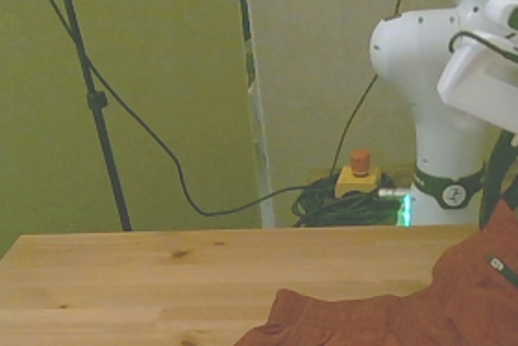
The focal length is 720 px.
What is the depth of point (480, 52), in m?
0.645
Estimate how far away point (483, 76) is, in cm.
66.0
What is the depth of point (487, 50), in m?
0.644
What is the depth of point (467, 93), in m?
0.666
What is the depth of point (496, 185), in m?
0.711
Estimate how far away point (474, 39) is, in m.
0.658
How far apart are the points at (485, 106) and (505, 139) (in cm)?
4.2
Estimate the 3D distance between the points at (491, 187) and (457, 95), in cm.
10.4
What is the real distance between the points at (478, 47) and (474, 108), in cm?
5.5
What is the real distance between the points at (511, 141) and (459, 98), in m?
0.069
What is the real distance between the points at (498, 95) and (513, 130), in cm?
3.7
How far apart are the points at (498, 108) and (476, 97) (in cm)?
2.4
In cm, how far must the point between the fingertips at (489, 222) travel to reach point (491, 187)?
3.8
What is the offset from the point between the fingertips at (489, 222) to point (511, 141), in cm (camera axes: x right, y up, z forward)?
1.2, 7.4, -4.6
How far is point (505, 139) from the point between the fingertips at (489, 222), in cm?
8.9
